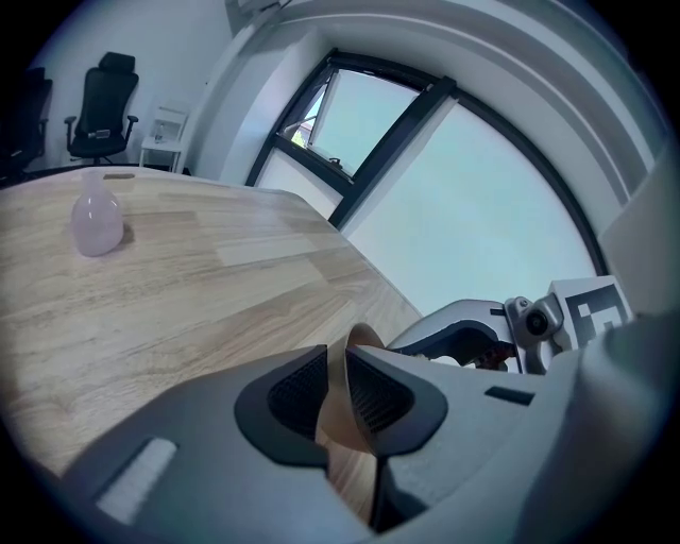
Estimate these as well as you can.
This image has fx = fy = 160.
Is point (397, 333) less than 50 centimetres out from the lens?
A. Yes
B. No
A
